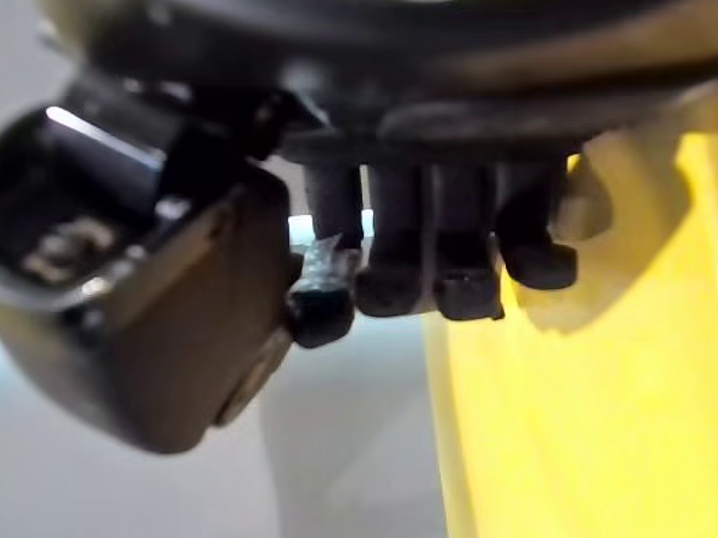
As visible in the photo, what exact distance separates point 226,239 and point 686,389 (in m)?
0.080

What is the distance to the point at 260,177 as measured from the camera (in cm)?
6.5

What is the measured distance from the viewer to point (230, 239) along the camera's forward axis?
0.208ft

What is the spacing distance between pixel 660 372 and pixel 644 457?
0.065 feet

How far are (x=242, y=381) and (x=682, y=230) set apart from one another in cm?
10.0

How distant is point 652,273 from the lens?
0.318 ft

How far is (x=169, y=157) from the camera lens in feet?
0.181

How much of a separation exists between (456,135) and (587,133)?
22mm

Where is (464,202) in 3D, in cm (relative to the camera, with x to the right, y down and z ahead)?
(2.5, -1.6, 9.4)

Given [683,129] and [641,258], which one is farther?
[641,258]

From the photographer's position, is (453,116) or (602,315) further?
(602,315)

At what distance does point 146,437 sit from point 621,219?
0.370ft

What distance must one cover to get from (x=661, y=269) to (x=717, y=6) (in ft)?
0.220

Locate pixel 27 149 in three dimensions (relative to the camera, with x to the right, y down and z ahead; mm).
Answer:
(-42, -15, 54)

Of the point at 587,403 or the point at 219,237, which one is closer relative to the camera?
the point at 219,237

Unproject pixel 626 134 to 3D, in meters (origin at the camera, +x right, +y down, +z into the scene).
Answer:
(0.065, -0.033, 0.095)

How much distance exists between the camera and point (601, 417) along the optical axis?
96 millimetres

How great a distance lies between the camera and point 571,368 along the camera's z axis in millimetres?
108

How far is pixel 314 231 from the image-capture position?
113 mm

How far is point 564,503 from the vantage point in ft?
0.374

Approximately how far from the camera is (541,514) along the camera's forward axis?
0.130 metres
